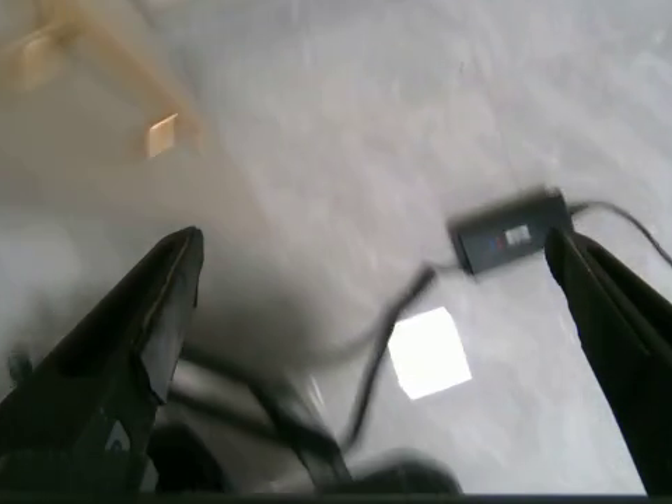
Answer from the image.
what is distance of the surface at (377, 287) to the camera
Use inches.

31.7 inches

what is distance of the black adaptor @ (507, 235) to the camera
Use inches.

31.2 inches

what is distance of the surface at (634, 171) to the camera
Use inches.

31.3 inches

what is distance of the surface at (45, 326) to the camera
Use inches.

31.6 inches

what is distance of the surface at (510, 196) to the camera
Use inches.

31.8 inches

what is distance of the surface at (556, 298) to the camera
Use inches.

31.8 inches

